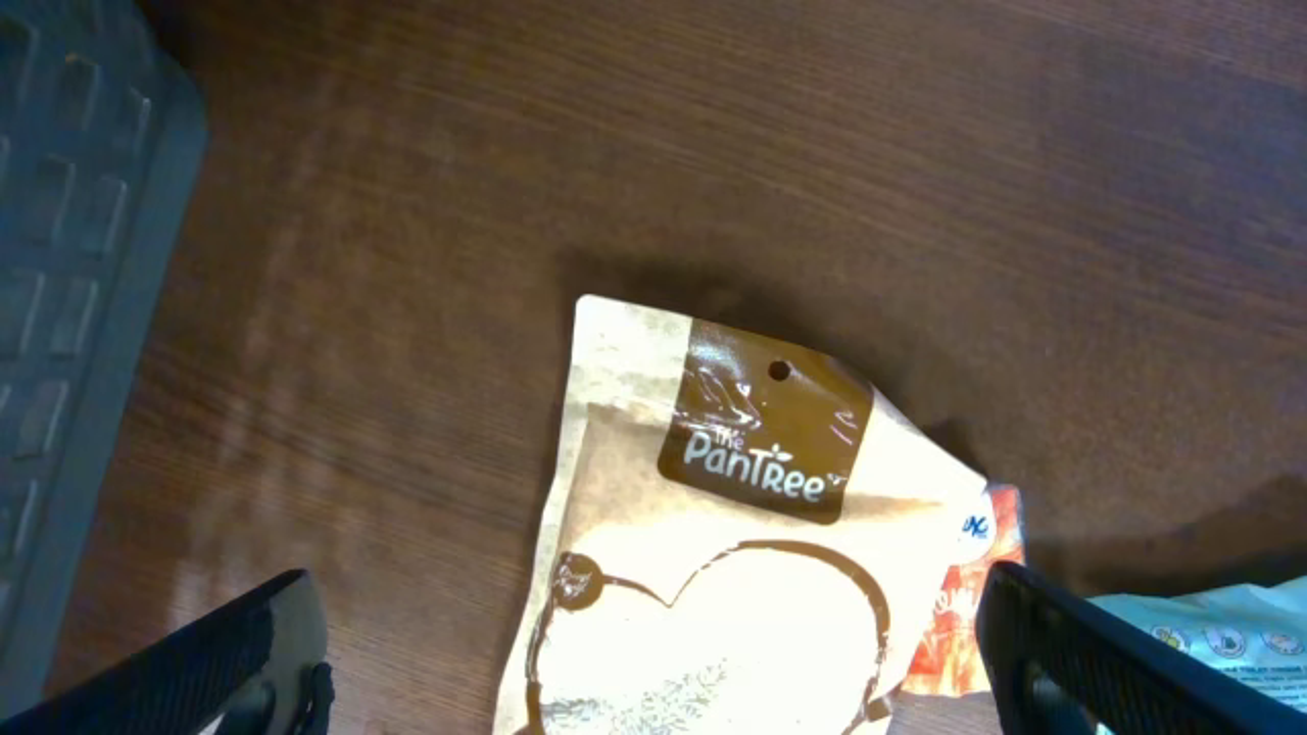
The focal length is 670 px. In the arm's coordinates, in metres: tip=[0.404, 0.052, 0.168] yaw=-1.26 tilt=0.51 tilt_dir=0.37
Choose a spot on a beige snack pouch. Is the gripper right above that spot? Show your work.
Beige snack pouch: at (746, 548)
Going straight down, the gripper lands at: (666, 480)
Error right in the image ≈ 0.030 m
Error up in the image ≈ -0.024 m
Image right, in the arm's axes = (cos(yaw), sin(yaw)) = (cos(-1.26), sin(-1.26)) = (0.306, -0.952)
Image up, in the arm's axes = (-sin(yaw), cos(yaw)) = (0.952, 0.306)
Move = error right × image right + error up × image up = 0.030 × (0.306, -0.952) + (-0.024) × (0.952, 0.306) = (-0.014, -0.036) m
New position = tip + move = (0.404, 0.052) + (-0.014, -0.036) = (0.390, 0.016) m
Length of the move = √((-0.014)² + (-0.036)²) = 0.039 m
Lined up (within 0.02 m)? 0.039 ≥ 0.02, so no
